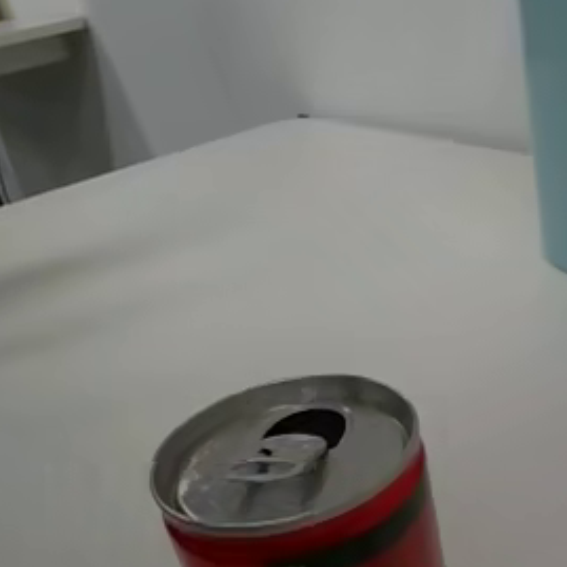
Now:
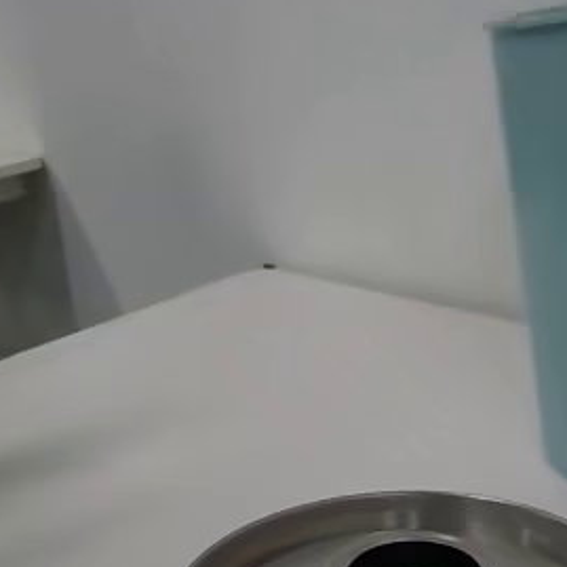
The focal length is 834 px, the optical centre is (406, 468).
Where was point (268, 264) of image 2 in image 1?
[302, 114]
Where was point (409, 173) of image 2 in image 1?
[438, 5]
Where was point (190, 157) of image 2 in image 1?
[227, 4]
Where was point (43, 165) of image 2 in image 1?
[85, 25]
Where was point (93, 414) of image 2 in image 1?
[127, 231]
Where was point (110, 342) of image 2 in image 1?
[145, 177]
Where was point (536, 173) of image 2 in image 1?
out of view
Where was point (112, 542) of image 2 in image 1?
[139, 322]
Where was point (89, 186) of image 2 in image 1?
[129, 44]
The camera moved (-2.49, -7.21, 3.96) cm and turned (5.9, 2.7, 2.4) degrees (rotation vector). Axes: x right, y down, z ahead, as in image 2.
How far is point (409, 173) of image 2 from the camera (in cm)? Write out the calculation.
Same point in image 1: (438, 5)
Lens distortion: too large to triangulate
Estimated depth ≈ 70.9 cm
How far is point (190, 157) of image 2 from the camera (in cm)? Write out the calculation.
Same point in image 1: (227, 4)
Lens distortion: too large to triangulate
Estimated depth ≈ 102.3 cm
